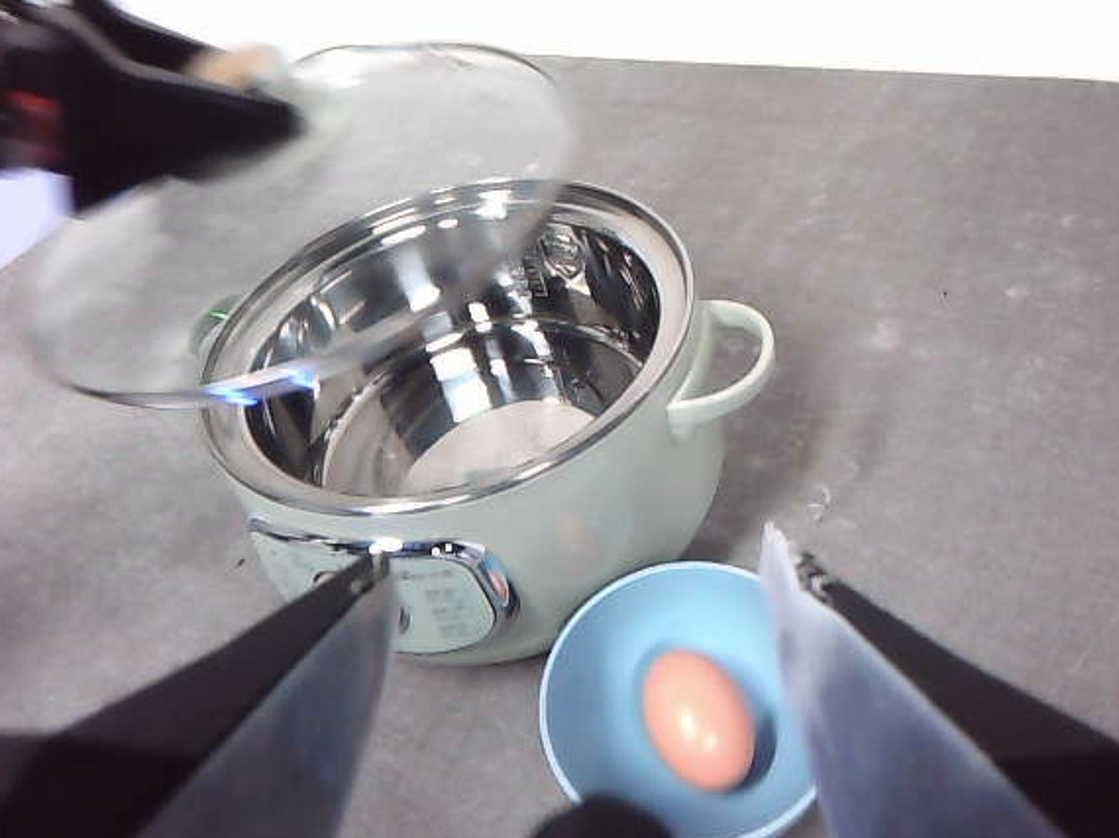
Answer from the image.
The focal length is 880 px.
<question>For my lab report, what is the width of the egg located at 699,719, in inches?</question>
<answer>~1.7 inches.</answer>
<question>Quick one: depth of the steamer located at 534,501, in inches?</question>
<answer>~13.7 inches.</answer>
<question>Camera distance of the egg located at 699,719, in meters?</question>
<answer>~0.359 meters.</answer>
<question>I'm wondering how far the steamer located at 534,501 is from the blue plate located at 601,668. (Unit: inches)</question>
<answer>~3.6 inches.</answer>
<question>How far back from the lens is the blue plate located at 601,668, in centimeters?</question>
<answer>~38.8 centimeters.</answer>
